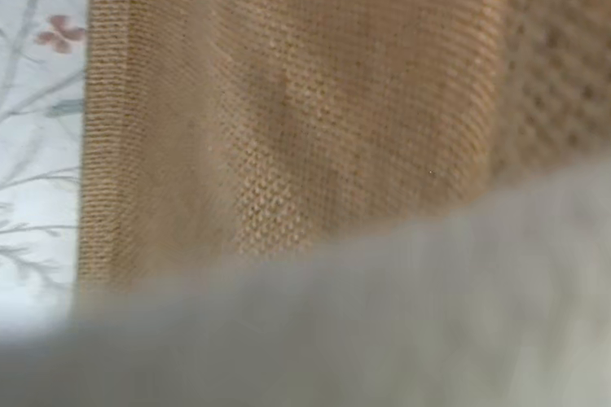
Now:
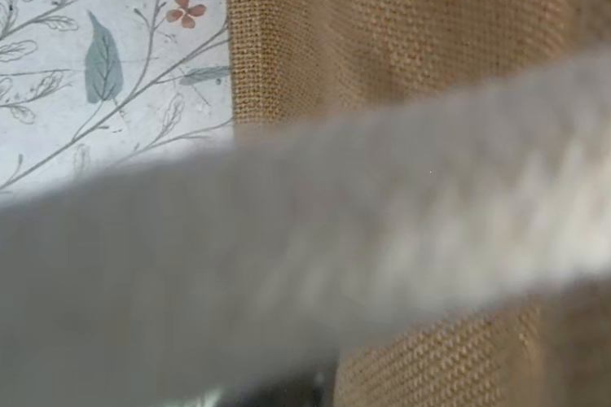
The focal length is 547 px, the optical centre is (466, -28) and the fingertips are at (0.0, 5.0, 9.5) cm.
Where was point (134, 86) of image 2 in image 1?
out of view
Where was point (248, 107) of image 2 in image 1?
[103, 124]
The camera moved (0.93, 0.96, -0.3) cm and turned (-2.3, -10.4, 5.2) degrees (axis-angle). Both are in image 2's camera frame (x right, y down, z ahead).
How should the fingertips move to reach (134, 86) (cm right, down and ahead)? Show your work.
Match in image 1: out of view, so can't triangulate
Depth ~ 23.0 cm
Right of the camera ~ -14.0 cm
Down from the camera ~ 4.5 cm
Offset = (right, down, depth) - fingertips = (-14.0, 4.5, 23.0) - (0.0, 5.0, 9.5) = (-14.0, -0.5, 13.5) cm
Between the fingers? no
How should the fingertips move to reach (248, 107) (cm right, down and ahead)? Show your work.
Match in image 1: (103, 124)
Lens distortion: small
With the camera's turn undone = (103, 124) rotated by (2.3, 10.4, -5.2) degrees = (247, 113)
Disparity in y = 113 - 107 = 6 px, too small to triangulate
Depth ~ 24.5 cm
Right of the camera ~ -9.8 cm
Down from the camera ~ 5.6 cm
Offset = (right, down, depth) - fingertips = (-9.8, 5.6, 24.5) - (0.0, 5.0, 9.5) = (-9.8, 0.6, 15.0) cm
Between the fingers? no
